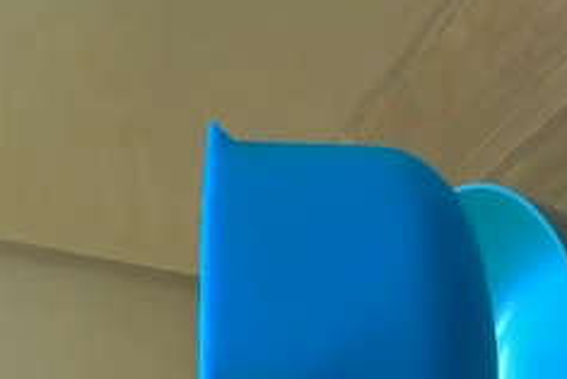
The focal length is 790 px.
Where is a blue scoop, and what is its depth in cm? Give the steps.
Position in the image: (351, 348)
Edge pixels: (202, 352), (496, 357)
Size in pixels = √((496 - 202)² + (357 - 352)²) = 294 px
Real size ≈ 4.0 cm
Depth = focal length · real size / size in pixels = 790 · 4.0 / 294 = 10.7 cm
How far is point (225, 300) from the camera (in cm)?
10.2
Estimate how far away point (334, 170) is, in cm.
11.8
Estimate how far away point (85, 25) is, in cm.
63.9
